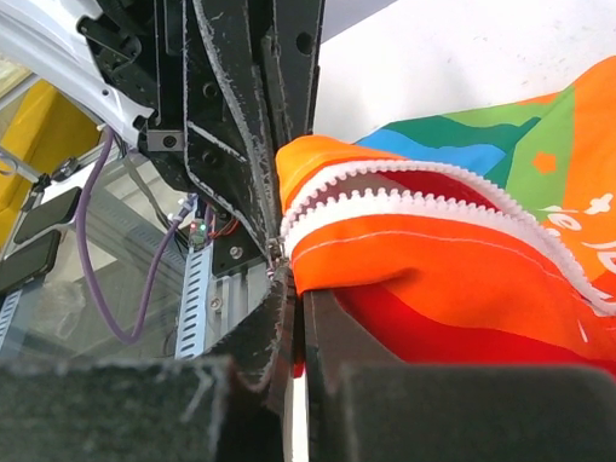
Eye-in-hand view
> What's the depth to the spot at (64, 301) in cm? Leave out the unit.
67.9
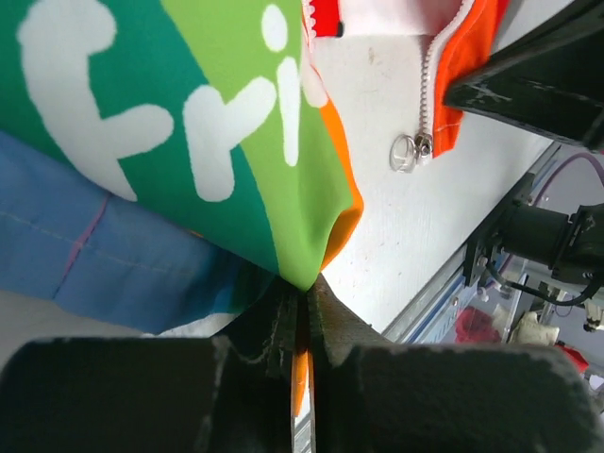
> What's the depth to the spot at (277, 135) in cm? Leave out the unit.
9.4
